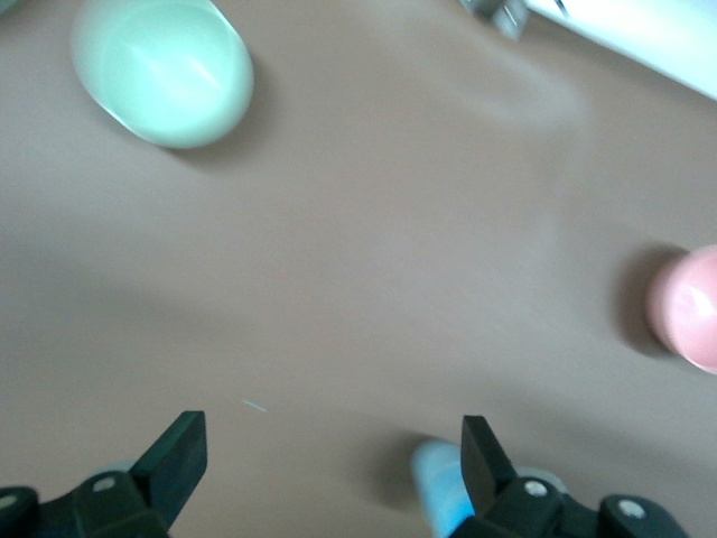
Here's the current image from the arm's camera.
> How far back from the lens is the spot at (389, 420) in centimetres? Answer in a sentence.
The spot at (389, 420) sits about 47.3 cm away.
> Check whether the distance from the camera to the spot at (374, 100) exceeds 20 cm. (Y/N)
Y.
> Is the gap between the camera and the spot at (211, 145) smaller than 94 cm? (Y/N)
Y.
